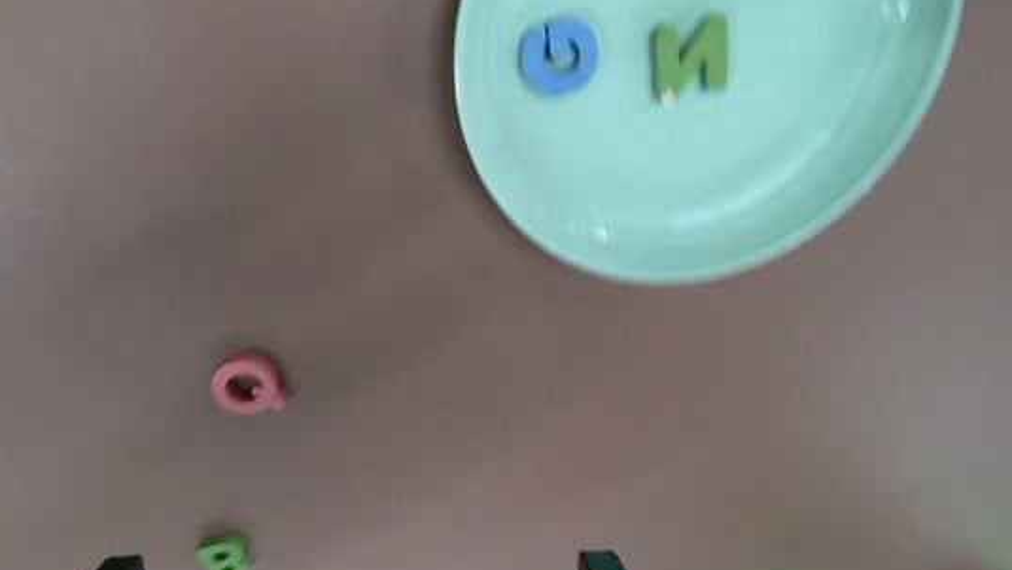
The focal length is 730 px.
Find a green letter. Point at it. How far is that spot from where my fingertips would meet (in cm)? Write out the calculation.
Where the fingertips would meet: at (362, 565), depth ≈ 16.4 cm
Green letter: at (706, 53), depth ≈ 30.0 cm
Ahead = object depth - fingertip depth = 30.0 - 16.4 = 13.6 cm
Right of the fingertips ≈ 13.3 cm
Down from the fingertips ≈ -16.1 cm
Distance = √(ahead² + right² + down²) = √(13.6² + 13.3² + (-16.1)²) = 24.9 cm
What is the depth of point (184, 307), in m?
0.35
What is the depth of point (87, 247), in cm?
33.6
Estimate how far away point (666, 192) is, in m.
0.33
